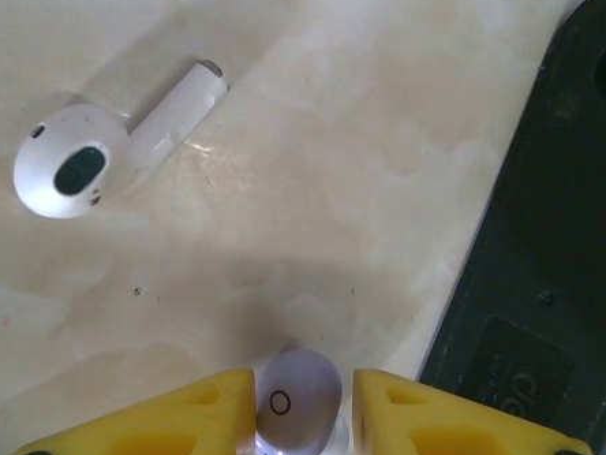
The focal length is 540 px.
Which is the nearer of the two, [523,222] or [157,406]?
[157,406]

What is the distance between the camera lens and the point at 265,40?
8.6 cm

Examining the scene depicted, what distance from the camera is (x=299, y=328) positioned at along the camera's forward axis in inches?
4.17

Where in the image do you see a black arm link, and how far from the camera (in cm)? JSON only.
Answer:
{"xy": [603, 228], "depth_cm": 10.8}

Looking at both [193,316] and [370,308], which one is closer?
[193,316]

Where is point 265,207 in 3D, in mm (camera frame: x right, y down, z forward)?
(-7, -4, 94)

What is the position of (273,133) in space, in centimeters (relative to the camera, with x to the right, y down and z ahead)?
(-0.5, -1.6, 9.1)

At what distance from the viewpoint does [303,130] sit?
94 millimetres

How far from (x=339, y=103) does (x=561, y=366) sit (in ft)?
0.225

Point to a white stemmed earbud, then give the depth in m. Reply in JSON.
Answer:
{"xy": [70, 163], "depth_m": 0.061}

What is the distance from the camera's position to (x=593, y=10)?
0.117 metres

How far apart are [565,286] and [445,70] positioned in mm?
51

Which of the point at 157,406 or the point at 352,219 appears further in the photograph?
the point at 352,219

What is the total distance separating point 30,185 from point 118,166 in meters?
0.010

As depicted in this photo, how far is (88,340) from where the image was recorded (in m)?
0.084

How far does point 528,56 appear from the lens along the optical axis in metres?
0.121

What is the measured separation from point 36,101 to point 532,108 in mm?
103

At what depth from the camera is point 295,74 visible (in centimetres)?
9.0

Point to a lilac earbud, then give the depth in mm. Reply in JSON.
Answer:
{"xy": [296, 403], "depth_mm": 93}

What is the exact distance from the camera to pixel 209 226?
90 millimetres
